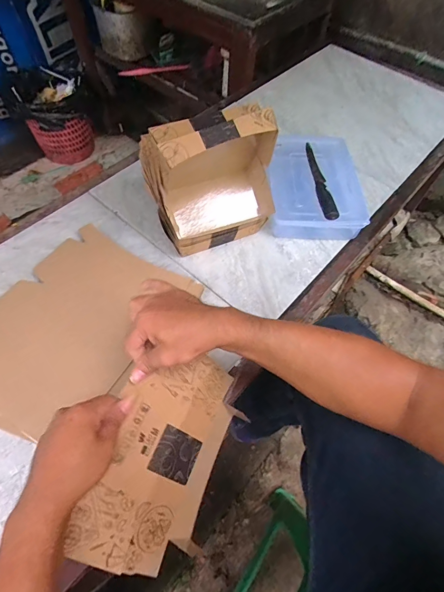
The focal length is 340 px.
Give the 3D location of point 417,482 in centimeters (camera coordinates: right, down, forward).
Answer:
(25.7, 24.6, 45.0)

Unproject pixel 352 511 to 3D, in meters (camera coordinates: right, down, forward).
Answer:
(0.181, 0.298, 0.472)

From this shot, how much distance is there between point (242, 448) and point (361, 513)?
604mm

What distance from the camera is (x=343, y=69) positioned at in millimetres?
1035

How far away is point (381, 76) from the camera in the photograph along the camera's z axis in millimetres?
1079

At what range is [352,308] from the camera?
132.5cm

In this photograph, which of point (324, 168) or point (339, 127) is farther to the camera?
point (339, 127)

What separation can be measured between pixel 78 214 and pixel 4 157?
137.6 centimetres

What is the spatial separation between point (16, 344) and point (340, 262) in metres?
0.606

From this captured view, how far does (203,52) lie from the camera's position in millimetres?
1332

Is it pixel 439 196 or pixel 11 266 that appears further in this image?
pixel 439 196

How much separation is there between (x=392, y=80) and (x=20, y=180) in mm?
1605

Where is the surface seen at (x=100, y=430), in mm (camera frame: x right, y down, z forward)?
(-130, 145, 367)

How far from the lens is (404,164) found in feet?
2.766

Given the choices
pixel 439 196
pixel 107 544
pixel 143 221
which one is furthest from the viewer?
pixel 439 196

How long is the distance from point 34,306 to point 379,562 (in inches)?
25.27

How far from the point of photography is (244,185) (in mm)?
652

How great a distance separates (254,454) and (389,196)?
2.652ft

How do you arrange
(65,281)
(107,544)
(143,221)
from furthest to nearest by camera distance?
(143,221) > (65,281) > (107,544)

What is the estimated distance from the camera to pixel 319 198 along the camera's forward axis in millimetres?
686

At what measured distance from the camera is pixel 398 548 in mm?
447

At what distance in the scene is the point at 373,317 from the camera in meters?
1.332

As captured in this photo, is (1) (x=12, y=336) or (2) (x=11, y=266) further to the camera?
(2) (x=11, y=266)
